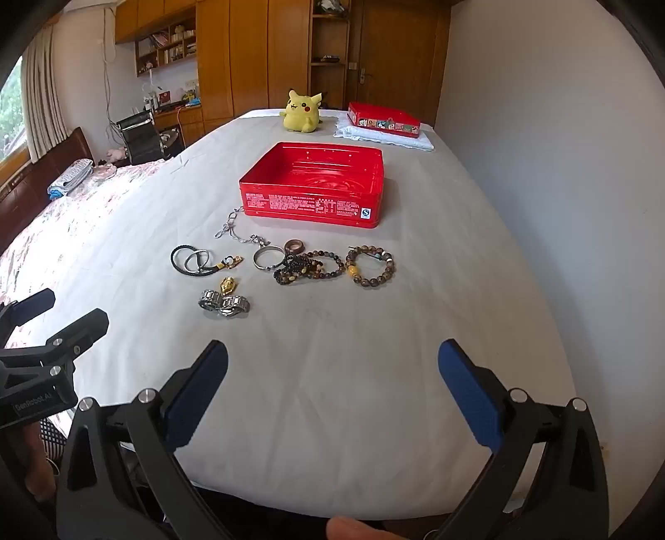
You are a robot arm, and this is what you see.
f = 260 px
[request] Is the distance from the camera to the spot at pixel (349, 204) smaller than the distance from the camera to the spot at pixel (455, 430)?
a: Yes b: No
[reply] b: No
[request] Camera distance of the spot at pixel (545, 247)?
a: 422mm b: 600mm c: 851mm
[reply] c: 851mm
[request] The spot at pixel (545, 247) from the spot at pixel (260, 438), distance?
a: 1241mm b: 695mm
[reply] a: 1241mm
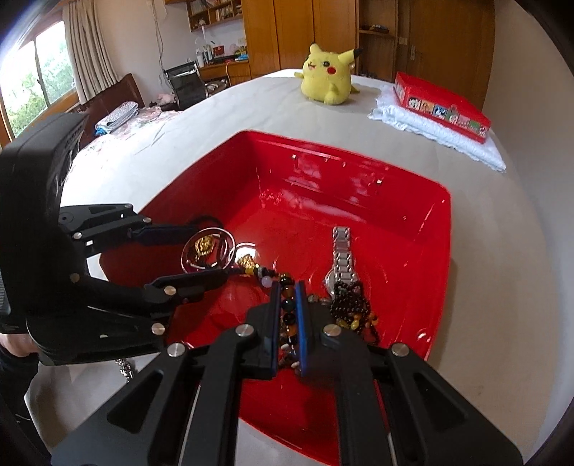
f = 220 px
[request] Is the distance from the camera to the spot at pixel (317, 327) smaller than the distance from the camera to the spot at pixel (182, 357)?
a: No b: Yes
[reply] a: No
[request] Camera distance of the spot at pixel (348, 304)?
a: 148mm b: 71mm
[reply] a: 148mm
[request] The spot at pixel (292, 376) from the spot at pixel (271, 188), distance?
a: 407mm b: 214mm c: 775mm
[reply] b: 214mm
